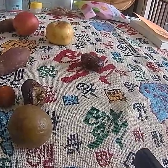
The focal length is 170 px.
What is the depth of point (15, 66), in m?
0.29
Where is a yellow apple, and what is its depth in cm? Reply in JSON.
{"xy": [60, 32], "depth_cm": 36.0}
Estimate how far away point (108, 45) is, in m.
0.40
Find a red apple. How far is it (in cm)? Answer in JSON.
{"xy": [26, 23], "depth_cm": 39.0}
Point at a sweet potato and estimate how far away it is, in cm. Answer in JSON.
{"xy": [9, 62], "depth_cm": 27.9}
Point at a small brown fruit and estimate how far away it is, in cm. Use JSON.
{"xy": [4, 96], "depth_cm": 22.3}
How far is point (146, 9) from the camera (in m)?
2.03
